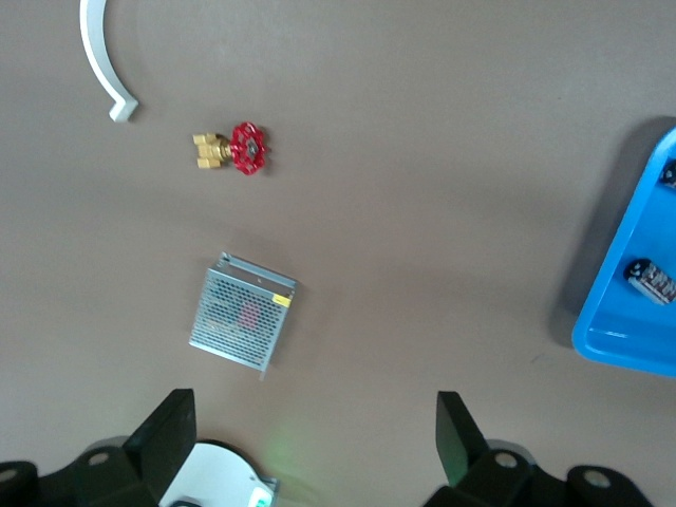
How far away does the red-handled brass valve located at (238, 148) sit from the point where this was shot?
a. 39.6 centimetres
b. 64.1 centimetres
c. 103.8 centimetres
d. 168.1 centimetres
a
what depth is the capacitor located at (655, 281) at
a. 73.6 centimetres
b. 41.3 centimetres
b
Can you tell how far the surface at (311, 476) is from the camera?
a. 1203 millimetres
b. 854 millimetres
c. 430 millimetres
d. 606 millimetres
d
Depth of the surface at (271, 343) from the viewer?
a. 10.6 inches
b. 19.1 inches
b
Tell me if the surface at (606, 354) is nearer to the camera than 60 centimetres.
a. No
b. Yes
b
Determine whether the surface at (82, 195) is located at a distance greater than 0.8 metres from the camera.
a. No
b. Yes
a
